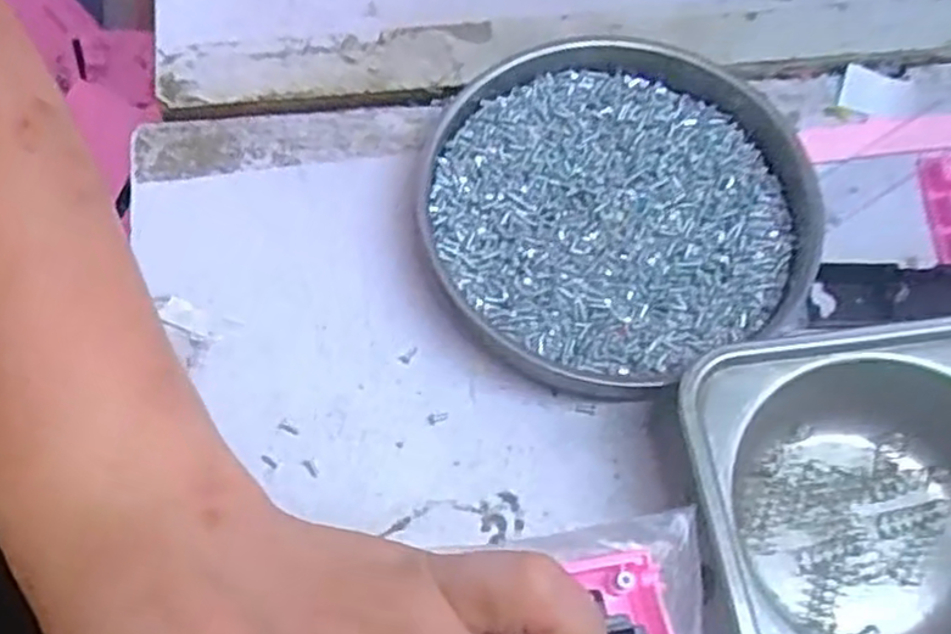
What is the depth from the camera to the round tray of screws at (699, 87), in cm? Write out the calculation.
Opposite edges: (415, 218), (824, 218)
True size parallel to the image plane ≈ 14.6 cm
Size in the image = 824 - 415 = 409 px
Focal length ≈ 890 px
Distance = focal length * true size / size in the image = 890 * 14.6 / 409 = 31.8 cm
